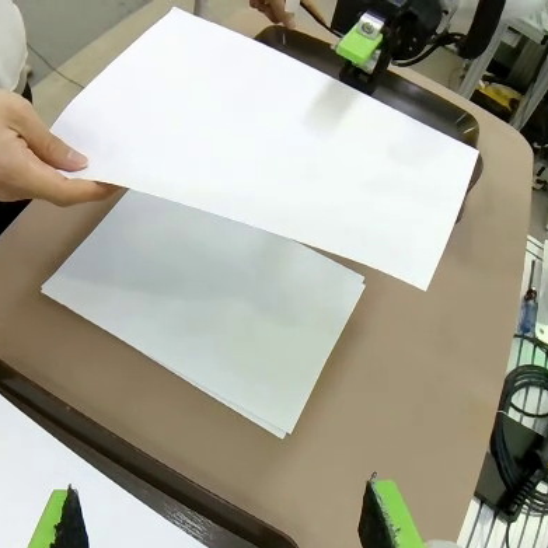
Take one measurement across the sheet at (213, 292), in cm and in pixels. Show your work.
Real size ≈ 29.1 cm
Edges: (100, 225), (326, 359)
Size in the image = √((326 - 100)² + (359 - 225)²) = 263 px
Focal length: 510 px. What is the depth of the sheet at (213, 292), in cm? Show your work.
Depth = focal length × real size / size in the image = 510 × 29.1 / 263 = 56.4 cm
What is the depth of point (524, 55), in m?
1.899
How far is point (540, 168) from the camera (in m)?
1.948
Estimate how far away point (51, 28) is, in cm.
187.1
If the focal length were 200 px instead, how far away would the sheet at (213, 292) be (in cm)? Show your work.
Depth = focal length × real size / size in the image = 200 × 29.1 / 263 = 22.1 cm
